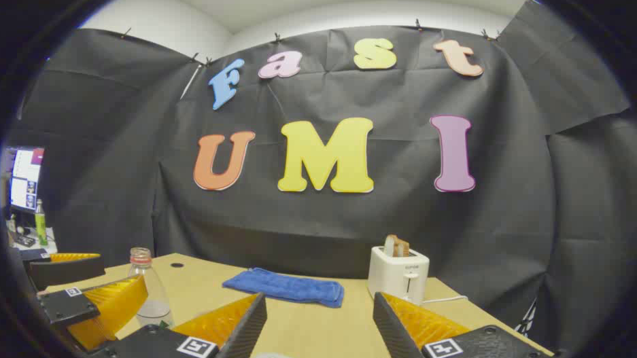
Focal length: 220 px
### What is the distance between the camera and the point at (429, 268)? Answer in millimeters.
634 millimeters

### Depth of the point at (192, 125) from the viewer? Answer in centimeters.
100.7 centimeters

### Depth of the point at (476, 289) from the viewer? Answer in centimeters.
51.8 centimeters

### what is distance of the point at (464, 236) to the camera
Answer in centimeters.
58.6 centimeters

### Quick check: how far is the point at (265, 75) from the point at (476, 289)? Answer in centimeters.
140.9 centimeters

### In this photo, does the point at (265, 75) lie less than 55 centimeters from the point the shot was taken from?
No

